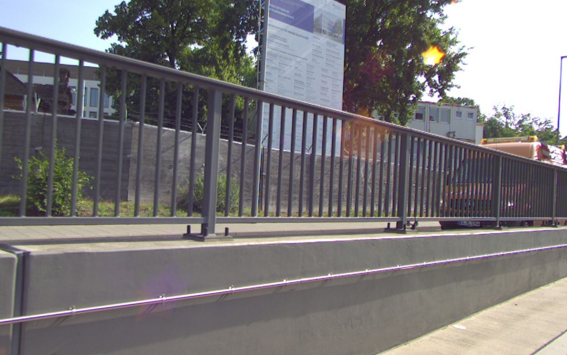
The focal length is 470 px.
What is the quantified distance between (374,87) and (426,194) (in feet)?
82.6

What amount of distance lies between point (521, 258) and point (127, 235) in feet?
19.9

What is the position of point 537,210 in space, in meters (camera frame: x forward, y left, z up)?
(7.81, -3.90, -0.50)

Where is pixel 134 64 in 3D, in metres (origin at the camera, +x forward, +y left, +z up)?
(2.54, 0.84, 0.61)

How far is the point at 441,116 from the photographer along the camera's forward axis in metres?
41.2

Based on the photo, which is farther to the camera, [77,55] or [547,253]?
[547,253]

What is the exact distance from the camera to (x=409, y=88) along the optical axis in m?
28.4

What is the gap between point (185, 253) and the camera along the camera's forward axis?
676 centimetres

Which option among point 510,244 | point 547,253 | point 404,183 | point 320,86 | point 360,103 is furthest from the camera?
point 360,103

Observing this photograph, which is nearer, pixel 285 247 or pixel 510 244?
pixel 510 244

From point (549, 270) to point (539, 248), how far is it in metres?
0.56

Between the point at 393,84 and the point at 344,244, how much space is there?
2152cm

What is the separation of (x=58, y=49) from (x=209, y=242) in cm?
658

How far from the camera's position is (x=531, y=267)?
688 cm

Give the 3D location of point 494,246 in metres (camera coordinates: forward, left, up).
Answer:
(5.90, -2.47, -0.79)

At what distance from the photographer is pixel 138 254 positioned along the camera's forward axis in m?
6.40

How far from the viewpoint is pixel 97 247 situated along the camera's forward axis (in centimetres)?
702

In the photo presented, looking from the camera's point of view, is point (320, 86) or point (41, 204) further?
point (320, 86)

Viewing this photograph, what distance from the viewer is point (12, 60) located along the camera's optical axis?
207 cm

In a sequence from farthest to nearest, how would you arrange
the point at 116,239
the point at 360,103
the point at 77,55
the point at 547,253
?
the point at 360,103, the point at 116,239, the point at 547,253, the point at 77,55

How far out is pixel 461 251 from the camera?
5.27 metres

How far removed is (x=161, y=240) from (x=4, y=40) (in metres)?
6.86

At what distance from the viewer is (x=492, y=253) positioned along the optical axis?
5816 mm
